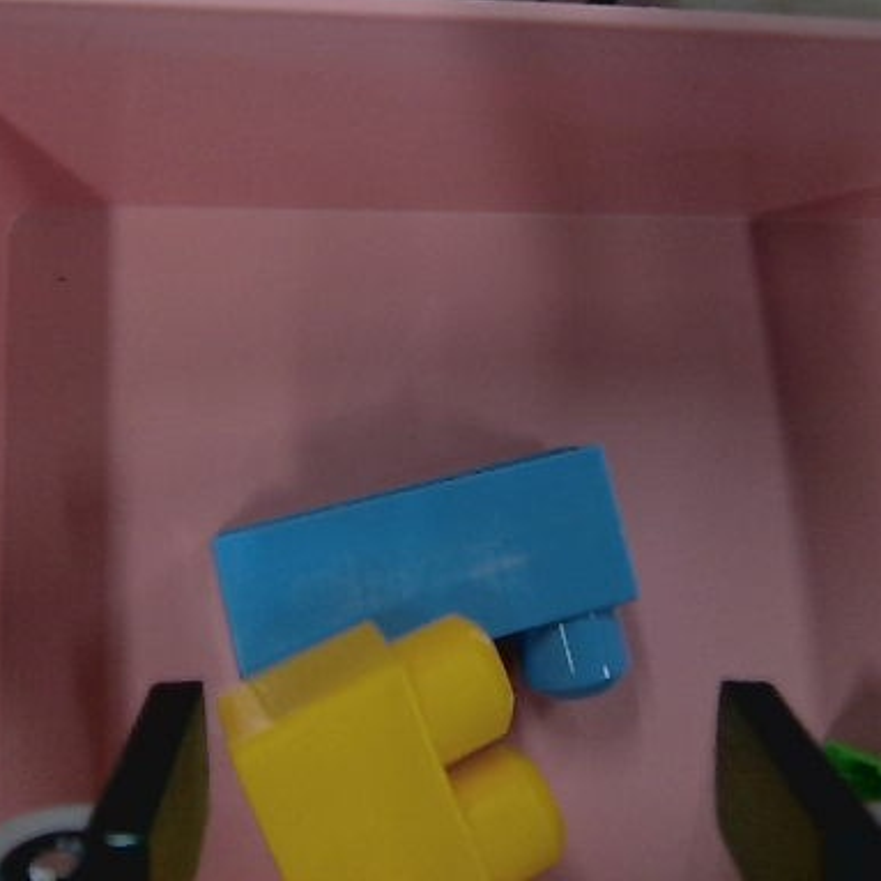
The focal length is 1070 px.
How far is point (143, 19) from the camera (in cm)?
21.3
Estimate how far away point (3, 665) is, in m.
0.282
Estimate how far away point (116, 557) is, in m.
0.288
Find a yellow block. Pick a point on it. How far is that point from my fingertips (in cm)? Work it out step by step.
Where the fingertips would meet: pixel (472, 715), depth ≈ 16.0 cm
Yellow block: pixel (346, 737), depth ≈ 23.5 cm
Ahead = object depth - fingertip depth = 23.5 - 16.0 = 7.5 cm
Right of the fingertips ≈ -2.2 cm
Down from the fingertips ≈ 3.1 cm
Distance = √(ahead² + right² + down²) = √(7.5² + (-2.2)² + 3.1²) = 8.4 cm
